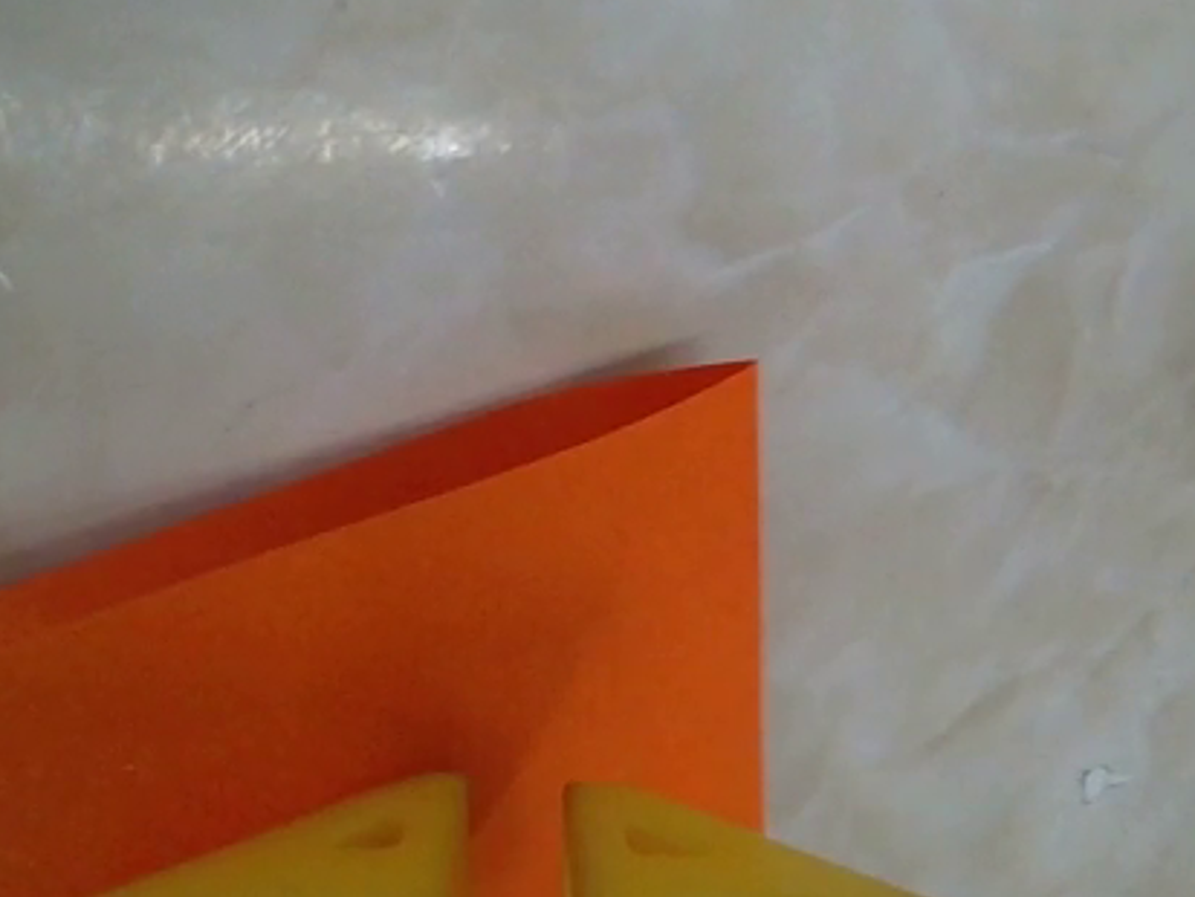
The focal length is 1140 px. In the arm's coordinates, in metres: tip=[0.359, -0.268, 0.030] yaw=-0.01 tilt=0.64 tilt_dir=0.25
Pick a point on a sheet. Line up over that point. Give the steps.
Sheet: pixel (267, 672)
Where the gripper would land: (468, 791)
Error right in the picture ≈ -0.017 m
Error up in the picture ≈ 0.017 m
Picture right, in the arm's axes = (cos(yaw), sin(yaw)) = (cos(-0.01), sin(-0.01)) = (1.000, -0.010)
Picture up, in the arm's axes = (-sin(yaw), cos(yaw)) = (0.010, 1.000)
Move = error right × picture right + error up × picture up = -0.017 × (1.000, -0.010) + 0.017 × (0.010, 1.000) = (-0.017, 0.017) m
Target = tip + move = (0.359, -0.268) + (-0.017, 0.017) = (0.342, -0.251) m
Length of the move = √((-0.017)² + 0.017²) = 0.024 m
Lined up already (within 0.02 m)? 0.024 ≥ 0.02, so no
